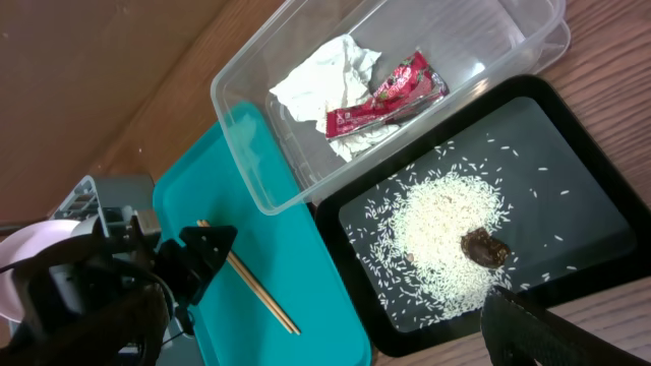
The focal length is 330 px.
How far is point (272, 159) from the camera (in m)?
0.458
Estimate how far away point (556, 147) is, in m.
0.299
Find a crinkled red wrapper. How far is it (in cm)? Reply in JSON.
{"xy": [414, 84], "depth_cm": 35.0}
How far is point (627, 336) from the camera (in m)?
0.274
